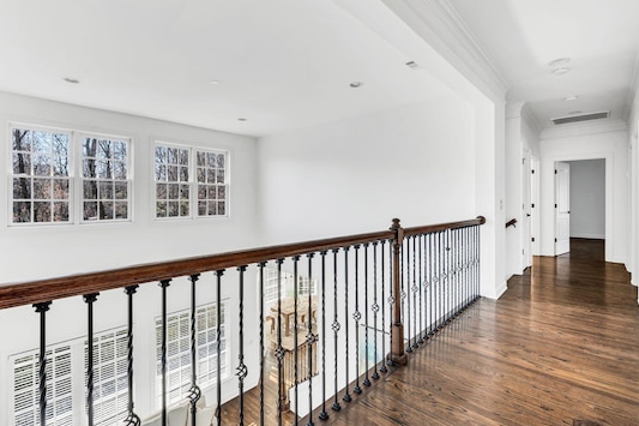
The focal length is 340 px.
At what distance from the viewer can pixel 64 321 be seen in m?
4.56

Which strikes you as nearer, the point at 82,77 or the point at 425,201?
the point at 82,77

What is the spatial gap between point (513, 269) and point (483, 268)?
1.44 m

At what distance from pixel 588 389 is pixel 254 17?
10.9 feet

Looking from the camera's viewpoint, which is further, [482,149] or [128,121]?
[128,121]

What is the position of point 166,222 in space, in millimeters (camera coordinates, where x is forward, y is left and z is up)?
(5751, 2594, -155)

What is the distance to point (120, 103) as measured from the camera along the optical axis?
15.1ft

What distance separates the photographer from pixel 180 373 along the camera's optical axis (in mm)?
6020

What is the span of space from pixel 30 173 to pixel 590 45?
6.44 m

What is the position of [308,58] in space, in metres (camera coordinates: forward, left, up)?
(3.24, 0.11, 1.49)

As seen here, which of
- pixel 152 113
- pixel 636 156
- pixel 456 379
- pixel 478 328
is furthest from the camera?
pixel 152 113

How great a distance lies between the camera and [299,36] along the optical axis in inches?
110

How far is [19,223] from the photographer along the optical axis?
4.33 meters

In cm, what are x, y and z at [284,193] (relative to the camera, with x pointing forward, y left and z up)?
(677, 70, 39)

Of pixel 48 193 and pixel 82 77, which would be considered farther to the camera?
pixel 48 193

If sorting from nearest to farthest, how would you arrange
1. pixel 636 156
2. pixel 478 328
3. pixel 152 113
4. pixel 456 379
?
pixel 456 379 → pixel 478 328 → pixel 636 156 → pixel 152 113

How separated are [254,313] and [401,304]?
17.2ft

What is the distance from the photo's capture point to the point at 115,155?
518cm

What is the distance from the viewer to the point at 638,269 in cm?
401

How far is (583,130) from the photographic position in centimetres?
608

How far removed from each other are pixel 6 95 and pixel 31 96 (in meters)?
0.24

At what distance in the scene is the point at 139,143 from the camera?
5.35 meters

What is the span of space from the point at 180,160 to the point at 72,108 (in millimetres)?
1747
